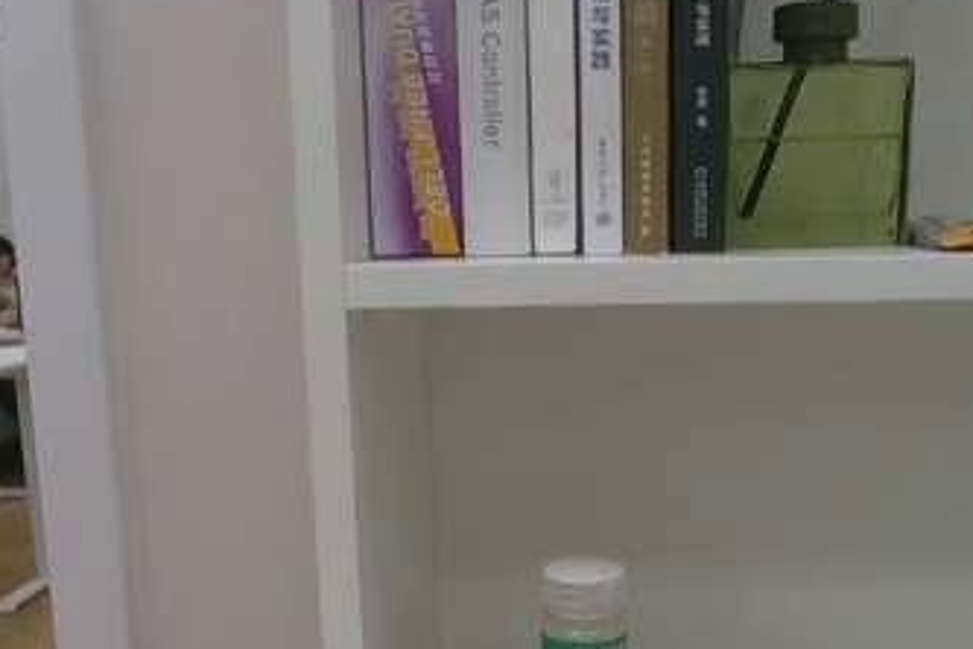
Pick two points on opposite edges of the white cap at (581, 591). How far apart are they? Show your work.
Actual size ≈ 3.8 cm
Opposite edges: (542, 591), (626, 591)
Size in the image = 626 - 542 = 84 px
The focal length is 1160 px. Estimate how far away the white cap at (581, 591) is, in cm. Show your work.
Depth = focal length * actual size / size in the image = 1160 * 3.8 / 84 = 52.5 cm
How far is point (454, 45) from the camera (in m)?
0.506
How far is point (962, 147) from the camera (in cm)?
66.9
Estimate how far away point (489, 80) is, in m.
0.506
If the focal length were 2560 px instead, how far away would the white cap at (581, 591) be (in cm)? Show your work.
Depth = focal length * actual size / size in the image = 2560 * 3.8 / 84 = 115.8 cm
